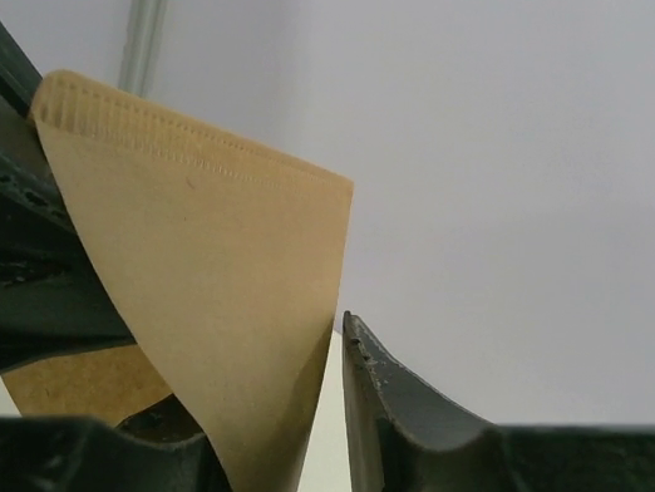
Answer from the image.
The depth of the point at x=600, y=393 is 23.6 inches.
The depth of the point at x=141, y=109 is 2.9 inches.
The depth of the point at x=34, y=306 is 3.0 inches.
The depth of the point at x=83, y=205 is 2.7 inches.
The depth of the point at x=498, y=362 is 25.5 inches.
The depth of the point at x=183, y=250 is 3.3 inches.
